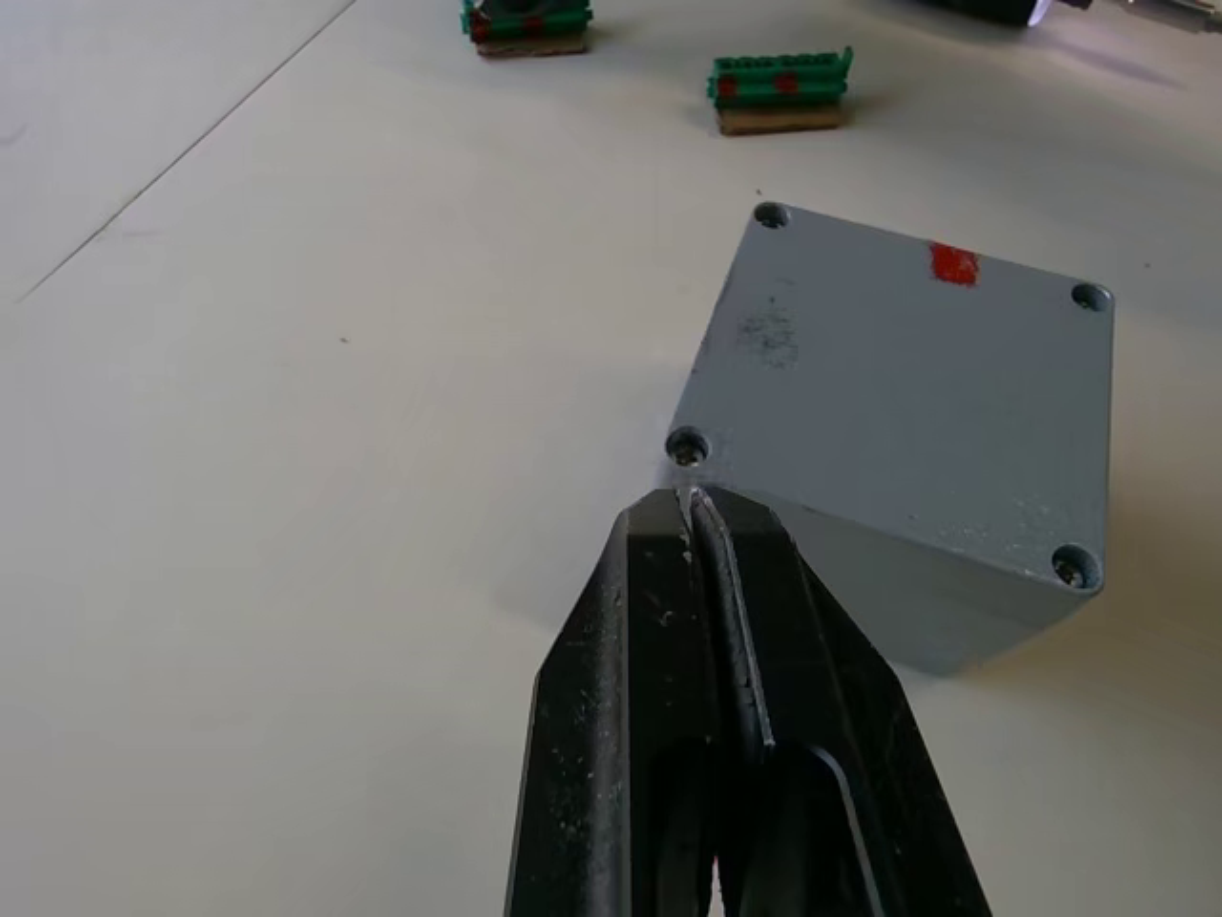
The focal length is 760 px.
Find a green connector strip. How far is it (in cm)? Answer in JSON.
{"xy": [791, 77], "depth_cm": 25.1}
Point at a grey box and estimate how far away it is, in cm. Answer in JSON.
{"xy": [902, 390], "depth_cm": 13.9}
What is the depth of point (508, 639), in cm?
17.3
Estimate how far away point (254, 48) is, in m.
0.29
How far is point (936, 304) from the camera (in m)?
0.15
